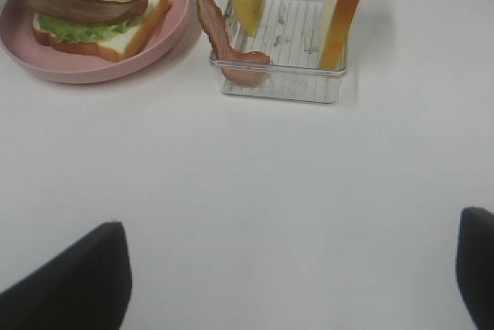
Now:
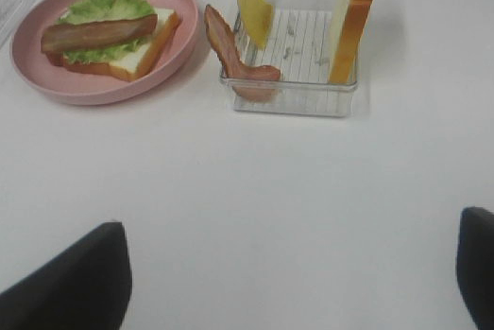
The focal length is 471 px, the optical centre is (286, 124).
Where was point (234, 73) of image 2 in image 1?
[224, 56]
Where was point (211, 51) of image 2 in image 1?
[201, 34]
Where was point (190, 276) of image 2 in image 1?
[174, 253]
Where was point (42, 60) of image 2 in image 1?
[29, 39]
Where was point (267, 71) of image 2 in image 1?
[257, 57]
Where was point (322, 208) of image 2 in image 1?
[308, 190]
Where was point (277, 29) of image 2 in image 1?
[267, 18]
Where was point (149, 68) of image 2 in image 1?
[138, 49]
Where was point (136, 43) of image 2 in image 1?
[125, 24]
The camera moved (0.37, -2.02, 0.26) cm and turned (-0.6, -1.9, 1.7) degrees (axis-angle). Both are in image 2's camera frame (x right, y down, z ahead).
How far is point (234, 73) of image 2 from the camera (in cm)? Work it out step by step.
In image 1: (224, 56)
Lens distortion: small
With the camera's turn undone = (224, 56) rotated by (0.6, 1.9, -1.7) degrees = (238, 53)
Disparity in y = 53 − 73 = -20 px
Pixels from centre = 53 − 124 = -71 px
Depth = (focal length × move down − pixels from centre × move ahead) / disparity = (471 × (-2.02) − (-71) × 0.26) / (-20) = (-951.42 − (-18.46)) / (-20) = -932.96 / (-20) = 46.6 cm
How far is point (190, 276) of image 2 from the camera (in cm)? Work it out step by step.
In image 1: (174, 253)
Lens distortion: small
With the camera's turn undone = (174, 253) rotated by (0.6, 1.9, -1.7) degrees = (194, 250)
Disparity in y = 250 − 276 = -26 px
Pixels from centre = 250 − 124 = 126 px
Depth = (focal length × move down − pixels from centre × move ahead) / disparity = (471 × (-2.02) − 126 × 0.26) / (-26) = (-951.42 − 32.76) / (-26) = -984.18 / (-26) = 37.9 cm
